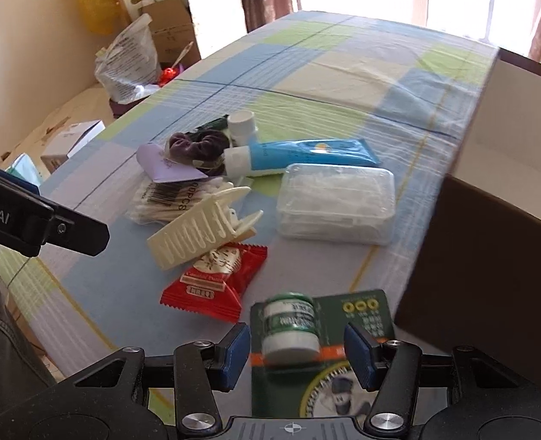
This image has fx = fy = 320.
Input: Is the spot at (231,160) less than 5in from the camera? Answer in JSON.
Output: {"value": false}
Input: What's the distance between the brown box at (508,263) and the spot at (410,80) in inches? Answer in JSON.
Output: {"value_in": 14.9}
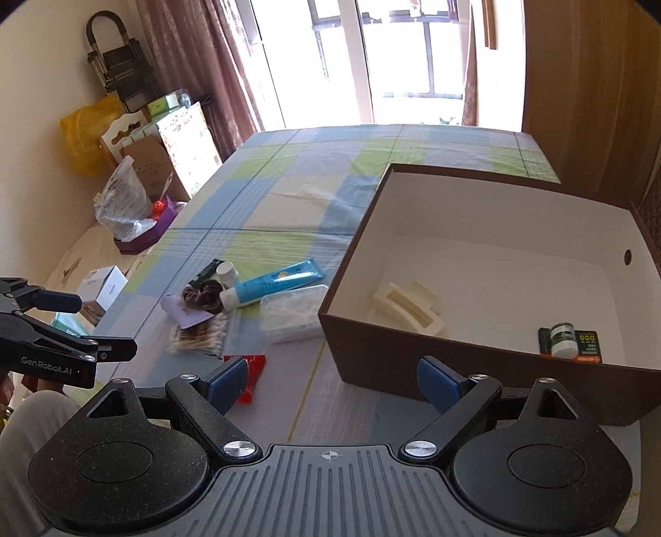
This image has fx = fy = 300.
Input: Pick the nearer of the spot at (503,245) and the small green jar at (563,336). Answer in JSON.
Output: {"value": "small green jar at (563,336)"}
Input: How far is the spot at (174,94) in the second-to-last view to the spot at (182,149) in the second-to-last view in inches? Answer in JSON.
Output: {"value_in": 9.2}
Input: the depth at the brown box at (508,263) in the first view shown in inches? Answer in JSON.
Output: {"value_in": 3.8}
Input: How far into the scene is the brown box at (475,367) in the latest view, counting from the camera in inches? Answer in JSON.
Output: {"value_in": 6.9}
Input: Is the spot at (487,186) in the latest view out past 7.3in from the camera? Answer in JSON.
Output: {"value": true}
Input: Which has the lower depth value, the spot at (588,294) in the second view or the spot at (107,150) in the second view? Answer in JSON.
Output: {"value": "spot at (588,294) in the second view"}
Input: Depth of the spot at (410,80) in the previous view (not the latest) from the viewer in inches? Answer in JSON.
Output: {"value_in": 15.4}
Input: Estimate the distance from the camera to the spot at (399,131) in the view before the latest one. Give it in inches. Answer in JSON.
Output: {"value_in": 12.4}
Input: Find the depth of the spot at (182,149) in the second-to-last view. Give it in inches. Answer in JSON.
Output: {"value_in": 10.5}
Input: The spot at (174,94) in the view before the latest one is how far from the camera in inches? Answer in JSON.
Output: {"value_in": 17.5}
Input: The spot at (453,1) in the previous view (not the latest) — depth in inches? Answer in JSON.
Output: {"value_in": 47.0}
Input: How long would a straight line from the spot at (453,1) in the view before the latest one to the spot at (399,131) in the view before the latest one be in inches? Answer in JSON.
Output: {"value_in": 63.1}
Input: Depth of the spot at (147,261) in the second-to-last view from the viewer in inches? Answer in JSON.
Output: {"value_in": 9.7}
